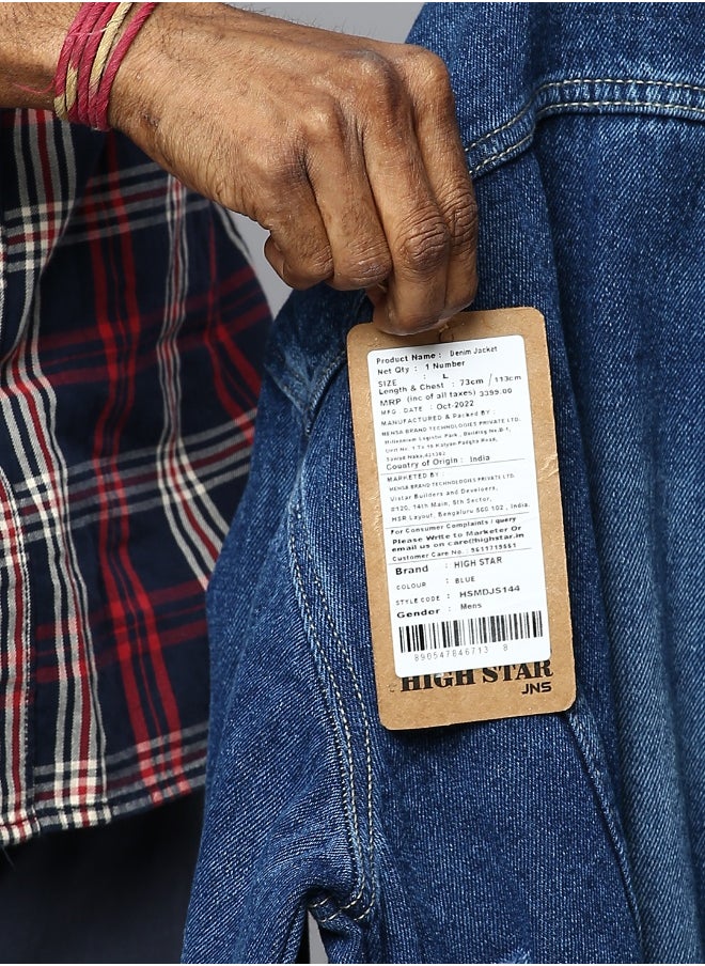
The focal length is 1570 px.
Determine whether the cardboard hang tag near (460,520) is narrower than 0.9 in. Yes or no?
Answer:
No
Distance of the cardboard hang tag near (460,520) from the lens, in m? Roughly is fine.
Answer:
About 0.44 m
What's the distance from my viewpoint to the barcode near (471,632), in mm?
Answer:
About 445 mm
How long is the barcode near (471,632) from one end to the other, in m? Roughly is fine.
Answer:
About 0.04 m
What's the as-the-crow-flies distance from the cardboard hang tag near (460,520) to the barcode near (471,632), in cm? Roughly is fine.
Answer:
About 3 cm
